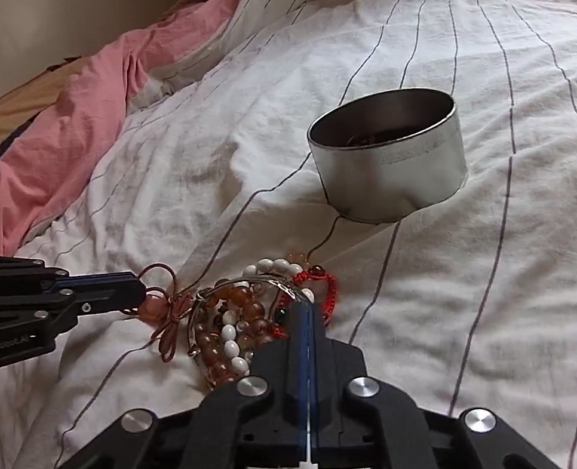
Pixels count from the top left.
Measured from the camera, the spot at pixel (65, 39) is 73.1 cm away.
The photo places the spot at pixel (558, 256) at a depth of 14.3 cm.
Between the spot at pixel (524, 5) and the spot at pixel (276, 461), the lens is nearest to the spot at pixel (276, 461).
